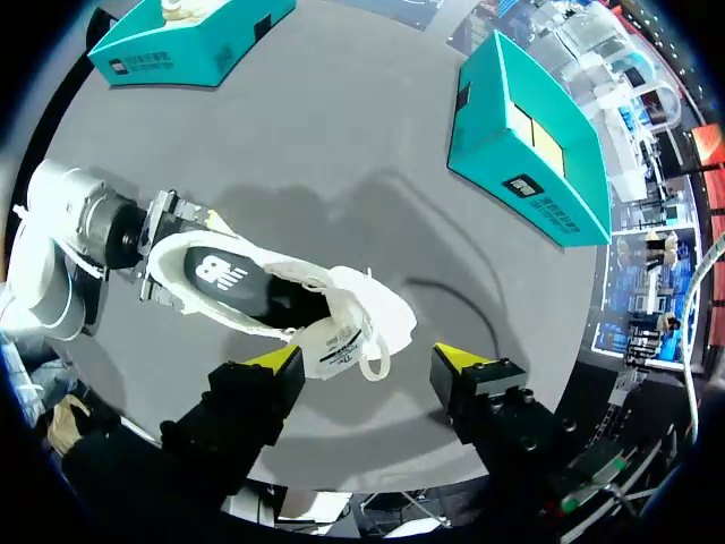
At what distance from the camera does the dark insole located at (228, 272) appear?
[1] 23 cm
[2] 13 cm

1

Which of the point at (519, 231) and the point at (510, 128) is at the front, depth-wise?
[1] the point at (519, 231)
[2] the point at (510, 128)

2

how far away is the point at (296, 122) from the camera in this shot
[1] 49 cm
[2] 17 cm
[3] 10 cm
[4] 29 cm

4

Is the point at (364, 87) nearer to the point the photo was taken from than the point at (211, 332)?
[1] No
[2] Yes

1

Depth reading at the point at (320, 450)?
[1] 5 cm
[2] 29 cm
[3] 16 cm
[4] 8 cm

2

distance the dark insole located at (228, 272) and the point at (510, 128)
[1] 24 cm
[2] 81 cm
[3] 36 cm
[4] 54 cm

3

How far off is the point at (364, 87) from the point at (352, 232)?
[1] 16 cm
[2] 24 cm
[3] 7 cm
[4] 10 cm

2

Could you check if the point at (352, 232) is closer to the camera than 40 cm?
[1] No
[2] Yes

2

